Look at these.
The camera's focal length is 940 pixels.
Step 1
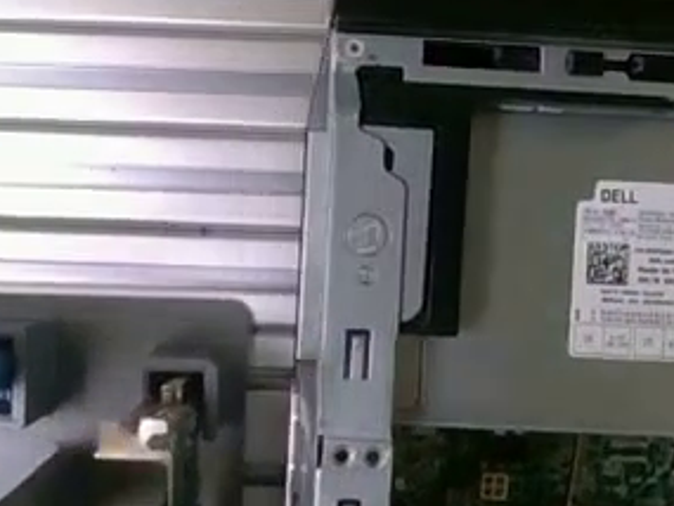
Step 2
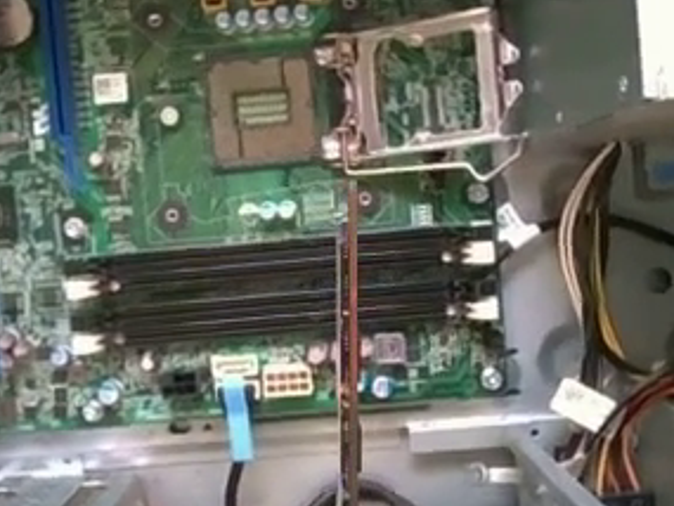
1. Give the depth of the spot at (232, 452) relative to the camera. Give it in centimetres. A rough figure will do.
35
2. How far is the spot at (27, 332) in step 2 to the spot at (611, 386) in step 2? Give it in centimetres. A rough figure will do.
23
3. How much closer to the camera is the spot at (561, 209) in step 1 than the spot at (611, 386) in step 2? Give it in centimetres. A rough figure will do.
14
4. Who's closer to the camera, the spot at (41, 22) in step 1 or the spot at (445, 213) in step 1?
spot at (445, 213) in step 1
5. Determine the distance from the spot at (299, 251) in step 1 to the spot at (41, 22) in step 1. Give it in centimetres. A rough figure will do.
14
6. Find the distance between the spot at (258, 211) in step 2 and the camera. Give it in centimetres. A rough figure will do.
36
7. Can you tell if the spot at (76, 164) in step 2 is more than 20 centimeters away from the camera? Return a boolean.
true
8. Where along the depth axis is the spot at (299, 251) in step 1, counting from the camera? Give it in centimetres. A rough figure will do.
38
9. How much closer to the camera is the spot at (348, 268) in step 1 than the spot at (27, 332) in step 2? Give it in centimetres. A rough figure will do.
15
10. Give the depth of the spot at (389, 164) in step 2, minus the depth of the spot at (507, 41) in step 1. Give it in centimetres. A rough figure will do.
15
